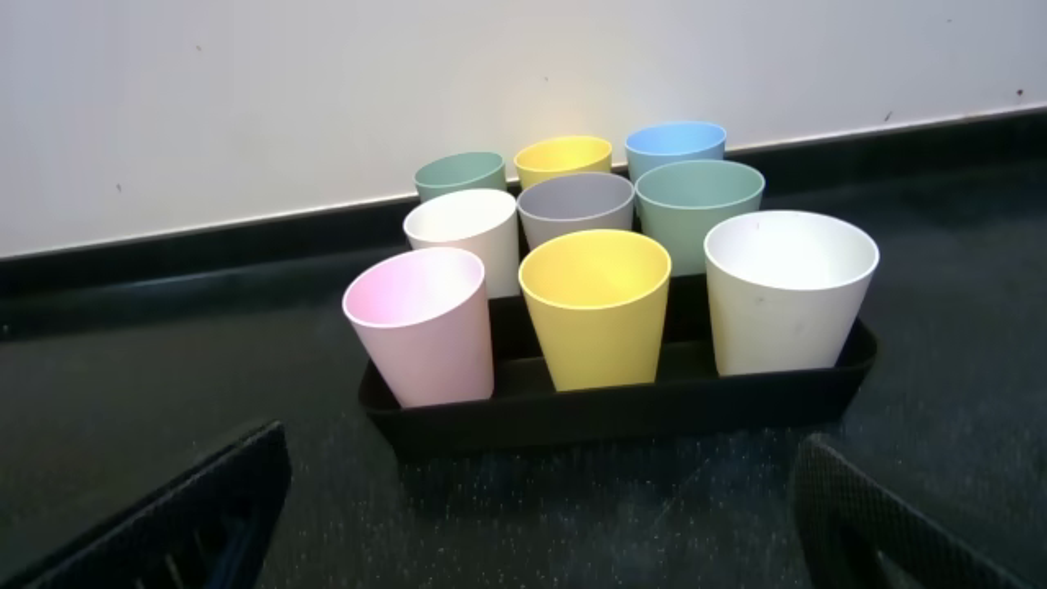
Q: What's the actual width across the pink cup at pixel <422, 324>?
A: 70 millimetres
Q: Identify whichever of the white cup at pixel <790, 290> and the black tray at pixel <622, 414> lies farther from the camera.
A: The black tray
